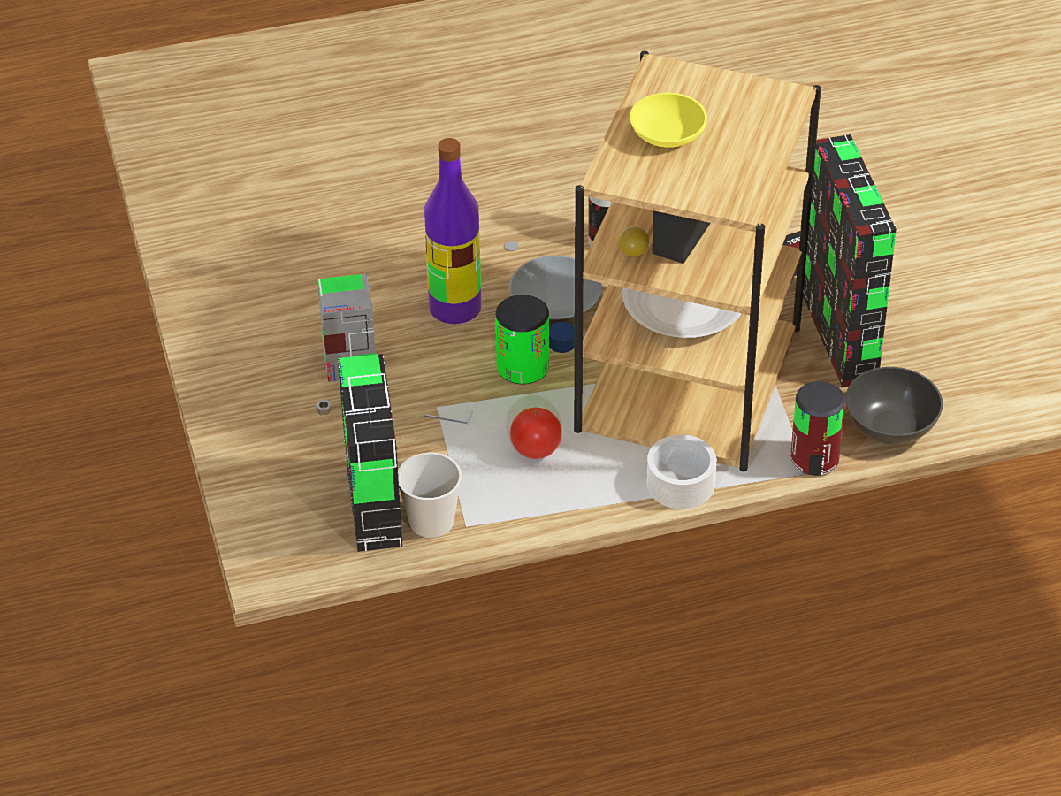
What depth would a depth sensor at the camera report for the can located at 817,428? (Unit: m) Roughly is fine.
3.6m.
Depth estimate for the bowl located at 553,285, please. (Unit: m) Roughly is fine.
3.9m.
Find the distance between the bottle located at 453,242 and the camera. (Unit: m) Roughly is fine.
3.8m.
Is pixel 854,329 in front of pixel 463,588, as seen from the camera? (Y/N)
Y.
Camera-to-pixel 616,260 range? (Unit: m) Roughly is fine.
3.5m.
